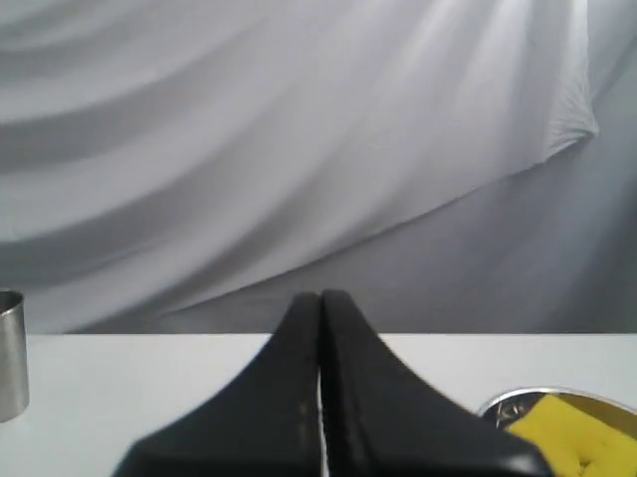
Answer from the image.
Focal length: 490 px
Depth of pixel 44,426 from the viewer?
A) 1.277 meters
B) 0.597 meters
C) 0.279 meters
B) 0.597 meters

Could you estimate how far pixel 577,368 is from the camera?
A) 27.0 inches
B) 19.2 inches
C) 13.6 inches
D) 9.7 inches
A) 27.0 inches

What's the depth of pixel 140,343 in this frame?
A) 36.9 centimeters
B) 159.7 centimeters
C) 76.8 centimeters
C) 76.8 centimeters

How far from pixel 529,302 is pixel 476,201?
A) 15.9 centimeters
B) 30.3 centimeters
B) 30.3 centimeters

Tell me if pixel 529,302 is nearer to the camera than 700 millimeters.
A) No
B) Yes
A) No

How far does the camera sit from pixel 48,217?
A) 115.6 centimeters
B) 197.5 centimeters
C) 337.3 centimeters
A) 115.6 centimeters

